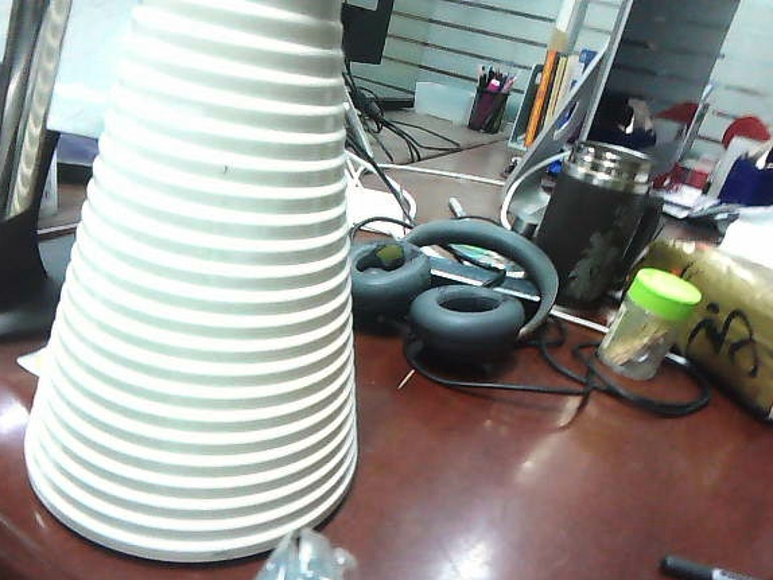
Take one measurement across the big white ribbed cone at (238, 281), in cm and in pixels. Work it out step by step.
True size ≈ 12.2 cm
Edges: (65, 281), (350, 281)
Apparent size = 350 − 65 = 285 px
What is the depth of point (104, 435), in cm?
24.9
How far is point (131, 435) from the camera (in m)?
0.246
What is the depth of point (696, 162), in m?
1.299
